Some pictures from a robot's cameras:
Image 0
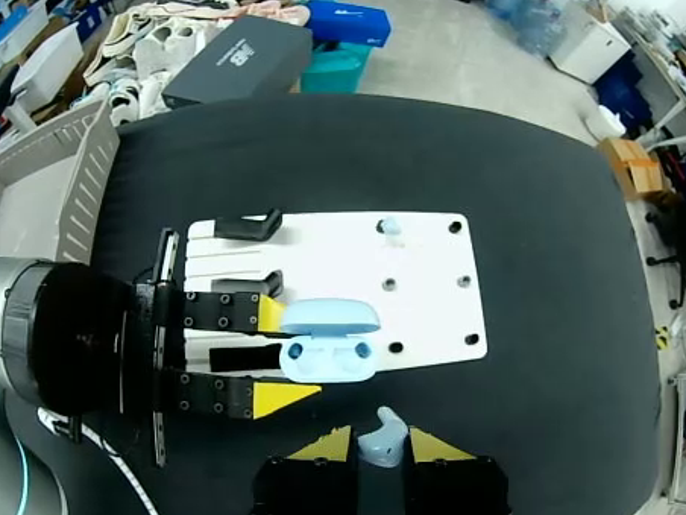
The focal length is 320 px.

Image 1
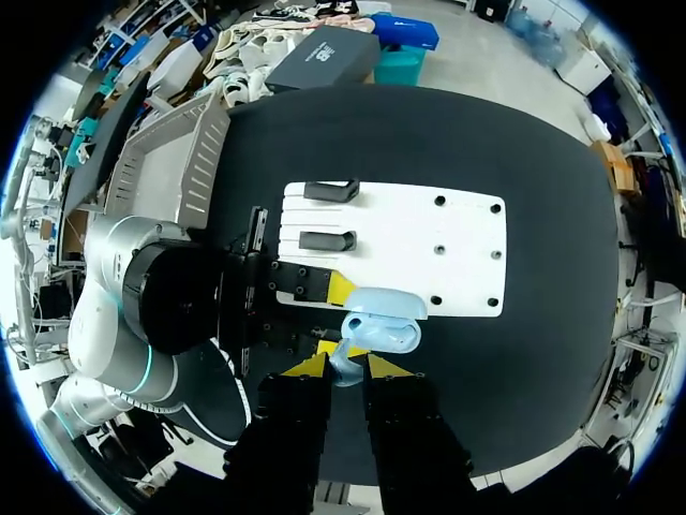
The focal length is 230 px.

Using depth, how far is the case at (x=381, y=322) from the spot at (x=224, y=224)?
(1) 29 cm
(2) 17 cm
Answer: 1
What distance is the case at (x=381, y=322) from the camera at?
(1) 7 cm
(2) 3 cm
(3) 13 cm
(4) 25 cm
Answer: 3
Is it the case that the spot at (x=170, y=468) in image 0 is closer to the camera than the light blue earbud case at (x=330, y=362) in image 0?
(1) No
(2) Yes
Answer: 1
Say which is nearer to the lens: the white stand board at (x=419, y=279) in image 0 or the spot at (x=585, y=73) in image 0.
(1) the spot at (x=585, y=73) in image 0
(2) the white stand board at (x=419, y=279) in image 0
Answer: 2
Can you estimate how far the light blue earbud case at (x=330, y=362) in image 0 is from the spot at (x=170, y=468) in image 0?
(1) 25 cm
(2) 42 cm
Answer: 1
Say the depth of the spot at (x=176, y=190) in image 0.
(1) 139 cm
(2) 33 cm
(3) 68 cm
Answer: 2
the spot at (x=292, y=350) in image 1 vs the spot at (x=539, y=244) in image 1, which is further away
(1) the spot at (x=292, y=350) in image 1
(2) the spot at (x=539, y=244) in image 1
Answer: 2
